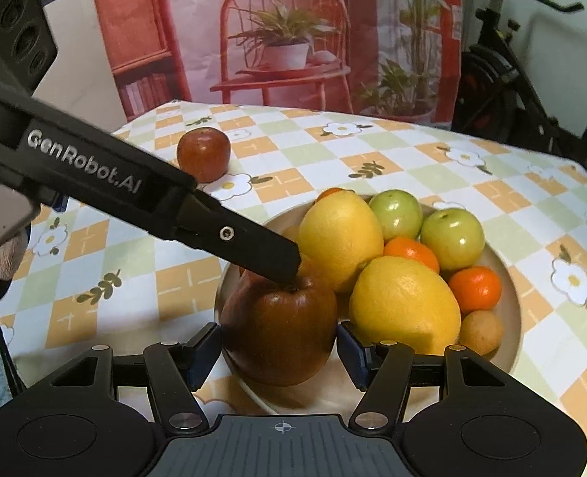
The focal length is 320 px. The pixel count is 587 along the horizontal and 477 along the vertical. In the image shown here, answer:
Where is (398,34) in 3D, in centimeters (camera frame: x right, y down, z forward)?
(37.0, -71.4, 89.3)

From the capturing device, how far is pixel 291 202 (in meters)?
0.305

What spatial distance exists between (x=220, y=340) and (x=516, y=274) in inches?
9.15

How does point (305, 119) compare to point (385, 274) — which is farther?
point (305, 119)

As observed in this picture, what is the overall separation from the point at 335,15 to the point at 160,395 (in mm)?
1066

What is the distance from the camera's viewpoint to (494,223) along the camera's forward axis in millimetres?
260

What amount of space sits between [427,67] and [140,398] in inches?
50.01

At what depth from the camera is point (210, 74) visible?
0.832 meters

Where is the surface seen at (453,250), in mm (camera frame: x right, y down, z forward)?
(104, 7, 186)

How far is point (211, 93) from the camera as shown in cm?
87.2

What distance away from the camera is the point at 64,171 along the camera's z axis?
0.207ft

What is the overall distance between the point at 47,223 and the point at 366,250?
39.7 centimetres

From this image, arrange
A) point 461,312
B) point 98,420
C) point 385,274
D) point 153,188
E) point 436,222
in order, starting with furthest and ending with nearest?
point 436,222 > point 461,312 > point 385,274 > point 153,188 > point 98,420

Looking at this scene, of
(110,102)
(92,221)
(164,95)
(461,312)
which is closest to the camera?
(461,312)

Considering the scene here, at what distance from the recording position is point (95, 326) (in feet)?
0.670

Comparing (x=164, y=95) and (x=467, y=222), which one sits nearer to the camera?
(x=467, y=222)

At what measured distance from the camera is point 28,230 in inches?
4.39

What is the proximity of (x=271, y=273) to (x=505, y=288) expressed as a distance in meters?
0.160

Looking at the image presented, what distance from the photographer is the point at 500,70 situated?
892 millimetres

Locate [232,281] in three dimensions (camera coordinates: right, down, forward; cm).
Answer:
(-4.0, 2.8, 20.3)

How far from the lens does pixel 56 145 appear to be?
60 mm

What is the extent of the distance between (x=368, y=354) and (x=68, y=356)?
0.217 meters

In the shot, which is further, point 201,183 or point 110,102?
point 110,102
